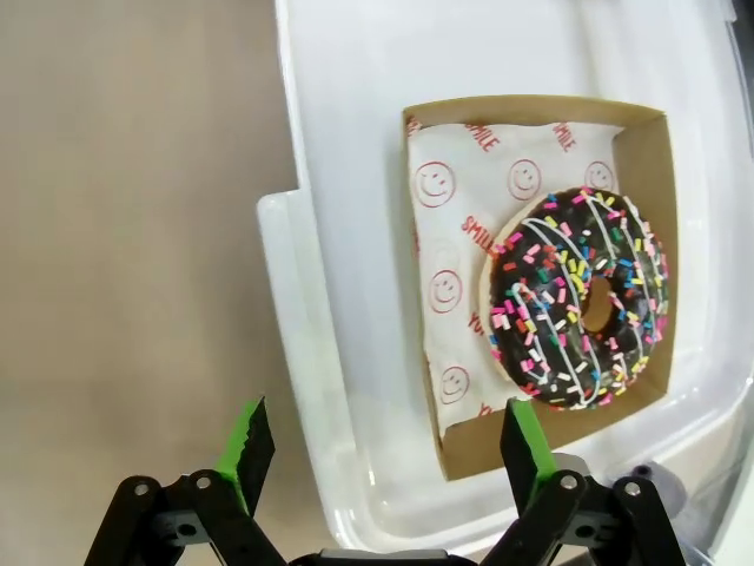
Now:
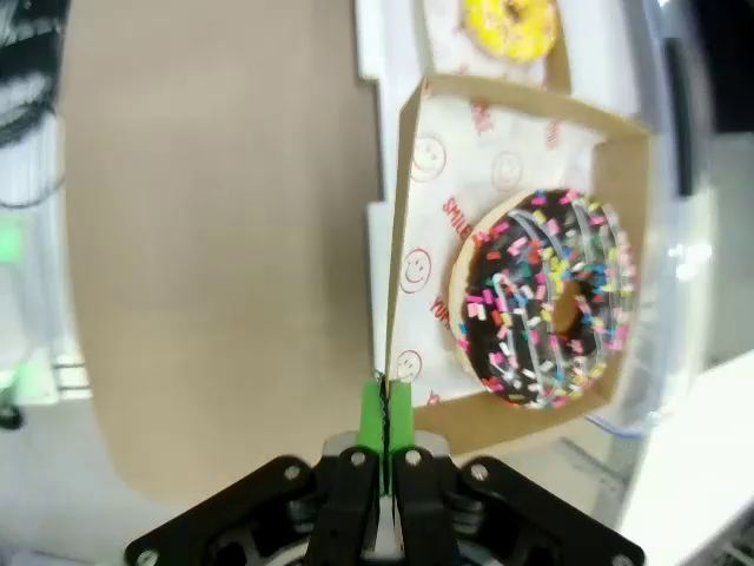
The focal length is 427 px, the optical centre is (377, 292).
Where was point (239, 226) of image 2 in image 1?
[52, 274]
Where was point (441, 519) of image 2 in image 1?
on the gripper
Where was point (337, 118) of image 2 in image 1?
[201, 38]
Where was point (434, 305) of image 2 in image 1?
moved
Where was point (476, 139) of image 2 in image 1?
moved
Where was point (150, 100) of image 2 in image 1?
out of view
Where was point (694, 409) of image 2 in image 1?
out of view
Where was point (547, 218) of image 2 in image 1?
moved
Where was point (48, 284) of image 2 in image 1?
out of view
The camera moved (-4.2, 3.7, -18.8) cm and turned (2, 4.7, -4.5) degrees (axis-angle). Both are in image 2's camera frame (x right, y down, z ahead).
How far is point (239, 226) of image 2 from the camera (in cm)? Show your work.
Match in image 1: (52, 274)
Lens distortion: too large to triangulate
Estimated depth ≈ 32.2 cm
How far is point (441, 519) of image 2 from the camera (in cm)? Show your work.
Match in image 1: it moves with the camera, so can't triangulate
Estimated depth ≈ 8.3 cm
